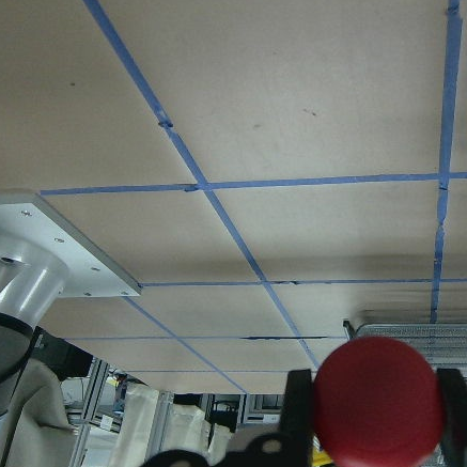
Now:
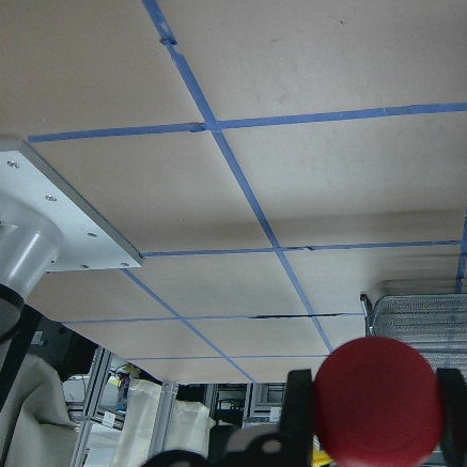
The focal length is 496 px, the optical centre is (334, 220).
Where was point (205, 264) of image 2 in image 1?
[199, 293]
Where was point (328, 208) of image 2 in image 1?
[310, 252]
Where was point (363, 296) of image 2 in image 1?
[346, 322]
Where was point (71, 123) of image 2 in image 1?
[79, 182]
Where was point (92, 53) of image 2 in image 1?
[99, 131]
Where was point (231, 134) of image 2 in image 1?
[221, 193]
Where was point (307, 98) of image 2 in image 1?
[287, 168]
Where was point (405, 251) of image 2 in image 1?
[382, 287]
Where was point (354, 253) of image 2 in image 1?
[335, 288]
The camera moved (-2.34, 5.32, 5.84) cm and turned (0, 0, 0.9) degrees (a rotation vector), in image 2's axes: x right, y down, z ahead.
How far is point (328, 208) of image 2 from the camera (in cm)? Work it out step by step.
Match in image 1: (310, 252)
Lens distortion: small
With the camera's turn undone = (310, 252) rotated by (0, 0, -0.9) degrees = (311, 252)
Shift in y = 252 − 208 = 44 px
Pixels from centre = 252 − 220 = 32 px
Depth = (focal length × move down − pixels from centre × move ahead) / shift = (496 × 5.32 − 32 × 5.84) / 44 = (2638.72 − 186.88) / 44 = 2451.84 / 44 = 55.7 cm
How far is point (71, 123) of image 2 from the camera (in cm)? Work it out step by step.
Match in image 1: (79, 182)
Lens distortion: small
With the camera's turn undone = (79, 182) rotated by (0, 0, -0.9) degrees = (78, 186)
Shift in y = 186 − 123 = 63 px
Pixels from centre = 186 − 220 = -34 px
Depth = (focal length × move down − pixels from centre × move ahead) / shift = (496 × 5.32 − (-34) × 5.84) / 63 = (2638.72 − (-198.56)) / 63 = 2837.28 / 63 = 45.0 cm
